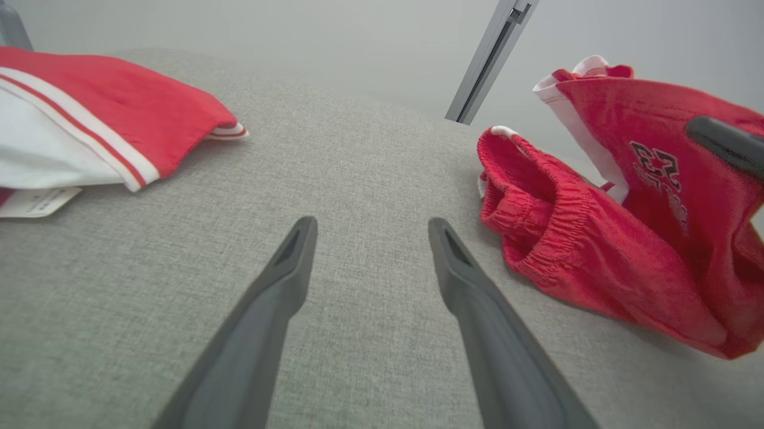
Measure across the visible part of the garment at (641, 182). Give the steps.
Real size ≈ 13.5 cm
Edge pixels: (595, 310), (677, 86)
Apparent size = sqrt((677 - 595)^2 + (310 - 86)^2) = 239 px
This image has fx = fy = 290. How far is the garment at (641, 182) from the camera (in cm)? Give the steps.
Depth = focal length * real size / apparent size = 290 * 13.5 / 239 = 16.4 cm
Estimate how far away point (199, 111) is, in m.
0.18
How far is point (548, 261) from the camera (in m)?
0.17
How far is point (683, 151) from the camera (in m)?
0.15
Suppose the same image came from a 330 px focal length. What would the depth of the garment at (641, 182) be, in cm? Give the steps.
Depth = focal length * real size / apparent size = 330 * 13.5 / 239 = 18.6 cm
